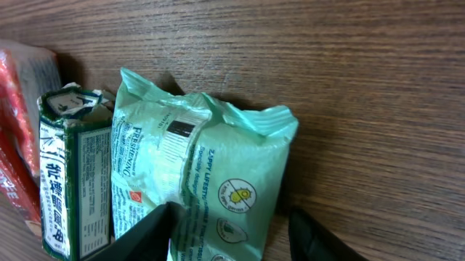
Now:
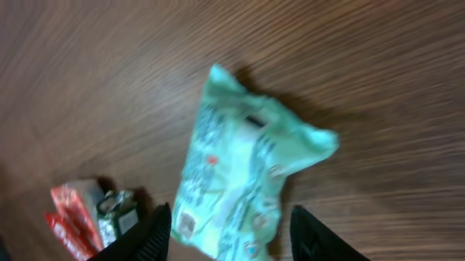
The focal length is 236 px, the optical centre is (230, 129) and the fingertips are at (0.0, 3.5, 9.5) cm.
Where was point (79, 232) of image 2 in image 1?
[1, 127]
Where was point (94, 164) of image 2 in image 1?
[54, 28]
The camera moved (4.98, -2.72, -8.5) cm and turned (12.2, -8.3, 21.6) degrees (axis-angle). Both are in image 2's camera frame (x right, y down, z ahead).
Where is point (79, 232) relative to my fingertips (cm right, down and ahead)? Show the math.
Same point in image 1: (1, 127)
Lens distortion: small
Corrected for the turn = (1, 127) rotated by (-12.2, 8.3, -21.6) degrees = (72, 248)
Disparity in y = 248 - 232 = 16 px
Pixels from centre = 248 - 129 = 119 px
Depth = (focal length * move down - pixels from centre * move ahead) / disparity = (236 * (-2.72) - 119 * (-8.5)) / 16 = (-641.92 - (-1011.5)) / 16 = 369.58 / 16 = 23.1 cm
Right of the camera ≈ -15.0 cm
Down from the camera ≈ 10.1 cm
From the fingertips = (right, down, depth) - fingertips = (-15.0, 10.1, 23.1) - (0.0, 3.5, 9.5) = (-15.0, 6.6, 13.6) cm
Between the fingers? no
